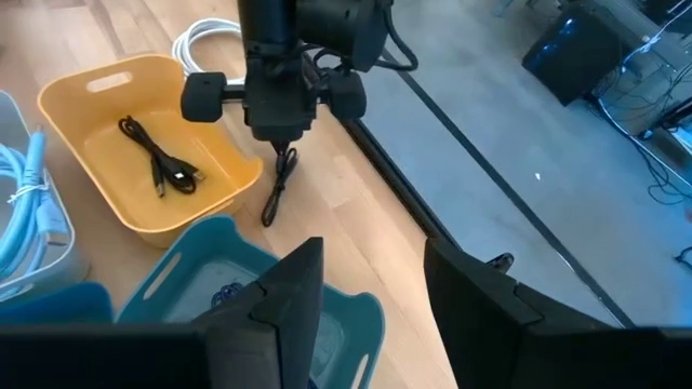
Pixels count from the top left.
**Should the operator aim the camera further right or left to frame the teal bin at (185,283) in the middle?
A: right
B: left**
B

**Say someone nudges the yellow bin at (128,205) straight toward the middle of the picture. Would it slide right or left?
A: right
B: left**
A

